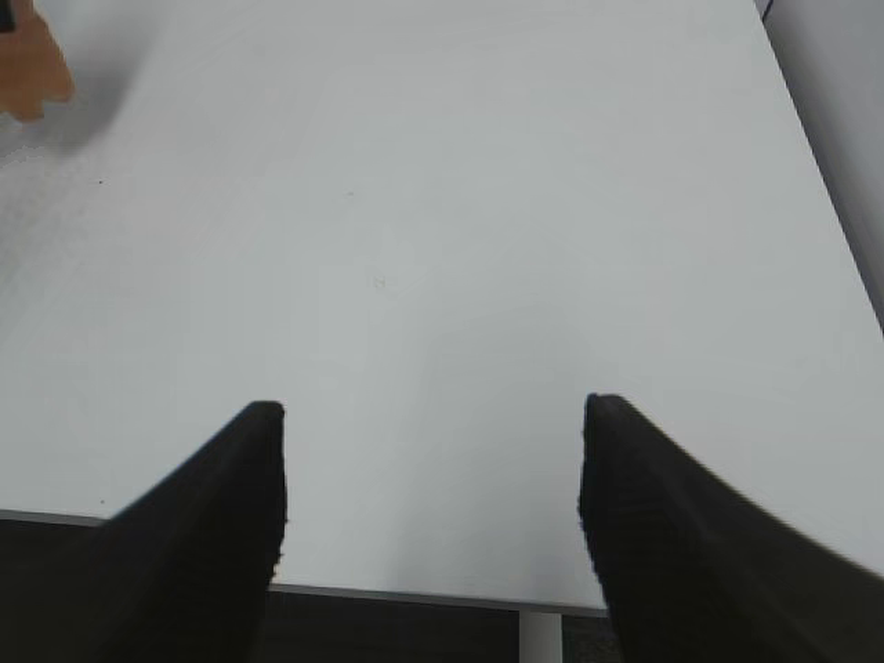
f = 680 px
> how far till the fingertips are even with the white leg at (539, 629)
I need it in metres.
0.142
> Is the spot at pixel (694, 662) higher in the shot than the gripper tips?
no
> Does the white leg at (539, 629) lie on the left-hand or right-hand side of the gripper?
right
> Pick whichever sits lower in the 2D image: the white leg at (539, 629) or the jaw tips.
the white leg at (539, 629)
